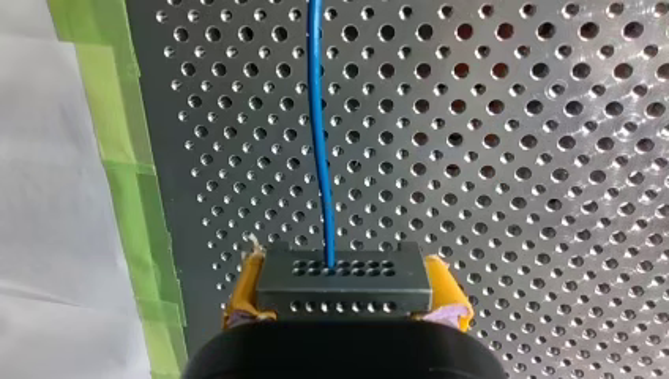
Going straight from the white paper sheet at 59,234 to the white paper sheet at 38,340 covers 162 millimetres.
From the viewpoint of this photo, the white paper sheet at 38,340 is 481 millimetres away.
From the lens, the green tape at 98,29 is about 287 millimetres away.
